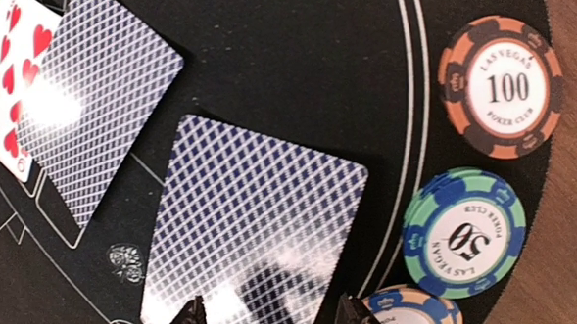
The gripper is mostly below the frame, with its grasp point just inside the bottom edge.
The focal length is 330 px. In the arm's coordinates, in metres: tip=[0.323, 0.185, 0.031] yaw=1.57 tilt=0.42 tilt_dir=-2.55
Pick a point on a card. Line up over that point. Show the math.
Card: at (31, 24)
Going straight down, the gripper lands at: (279, 303)
Gap right in the picture ≈ -0.115 m
Gap up in the picture ≈ 0.107 m
Picture right, in the arm's axes = (cos(yaw), sin(yaw)) = (cos(1.57), sin(1.57)) = (0.001, 1.000)
Picture up, in the arm's axes = (-sin(yaw), cos(yaw)) = (-1.000, 0.001)
Move = gap right * picture right + gap up * picture up = -0.115 * (0.001, 1.000) + 0.107 * (-1.000, 0.001) = (-0.107, -0.115) m
New position = tip + move = (0.323, 0.185) + (-0.107, -0.115) = (0.216, 0.070) m
Distance to move = sqrt((-0.107)^2 + (-0.115)^2) = 0.157 m
Lined up already (within 0.02 m)? 0.157 >= 0.02, so no
